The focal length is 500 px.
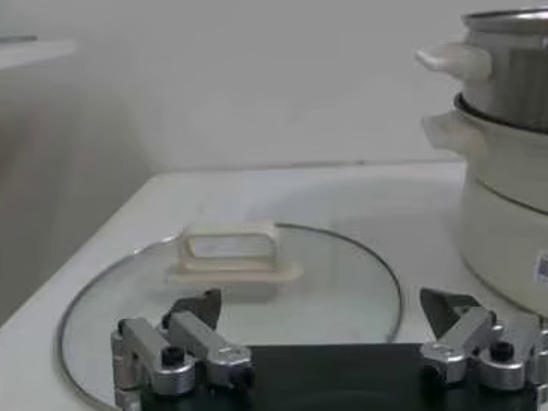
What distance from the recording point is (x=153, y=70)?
728mm

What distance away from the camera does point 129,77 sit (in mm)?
735

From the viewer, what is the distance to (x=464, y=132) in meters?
0.375

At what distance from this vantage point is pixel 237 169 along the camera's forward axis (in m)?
0.765

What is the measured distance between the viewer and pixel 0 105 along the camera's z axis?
766 millimetres

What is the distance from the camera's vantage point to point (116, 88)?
74.2cm

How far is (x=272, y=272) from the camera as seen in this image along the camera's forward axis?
0.411 m

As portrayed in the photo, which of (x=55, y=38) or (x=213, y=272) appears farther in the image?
(x=55, y=38)

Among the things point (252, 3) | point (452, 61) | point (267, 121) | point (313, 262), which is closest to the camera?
point (452, 61)

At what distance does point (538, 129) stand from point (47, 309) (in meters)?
0.416

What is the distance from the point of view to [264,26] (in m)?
0.691

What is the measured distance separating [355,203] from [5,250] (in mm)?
609

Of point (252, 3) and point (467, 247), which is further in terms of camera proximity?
point (252, 3)

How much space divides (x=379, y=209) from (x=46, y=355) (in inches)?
14.85

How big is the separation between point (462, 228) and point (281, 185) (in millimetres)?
298

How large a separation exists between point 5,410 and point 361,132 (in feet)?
1.825

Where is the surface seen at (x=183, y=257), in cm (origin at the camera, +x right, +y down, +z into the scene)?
(-7.5, 4.3, 42.3)

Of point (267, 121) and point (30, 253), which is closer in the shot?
point (267, 121)

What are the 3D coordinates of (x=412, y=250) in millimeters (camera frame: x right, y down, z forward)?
(137, 44, 488)

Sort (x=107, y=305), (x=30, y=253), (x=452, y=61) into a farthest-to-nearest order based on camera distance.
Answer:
(x=30, y=253), (x=107, y=305), (x=452, y=61)

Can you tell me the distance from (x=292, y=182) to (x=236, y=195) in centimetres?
8.4

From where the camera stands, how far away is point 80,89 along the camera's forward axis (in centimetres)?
74.8

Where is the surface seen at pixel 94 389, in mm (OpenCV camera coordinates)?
(-121, 124, 345)
